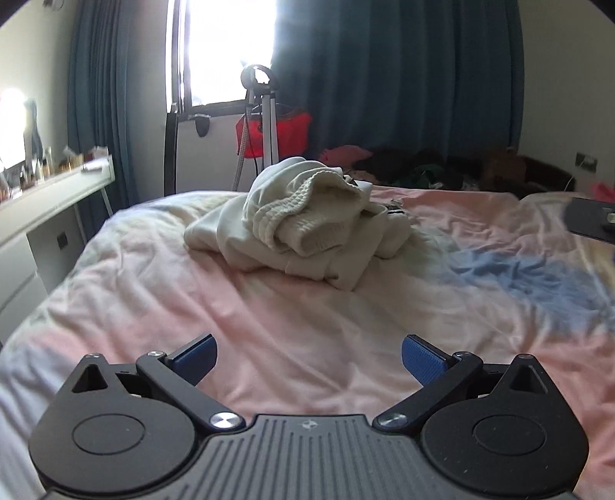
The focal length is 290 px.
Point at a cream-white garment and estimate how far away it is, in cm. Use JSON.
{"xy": [304, 219], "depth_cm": 36.9}
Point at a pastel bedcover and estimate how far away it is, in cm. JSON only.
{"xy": [490, 276], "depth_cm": 39.4}
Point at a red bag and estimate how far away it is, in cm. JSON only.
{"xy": [293, 125], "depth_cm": 119.8}
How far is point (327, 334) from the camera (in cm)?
29.2
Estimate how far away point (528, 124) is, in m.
1.46
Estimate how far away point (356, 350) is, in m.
0.27
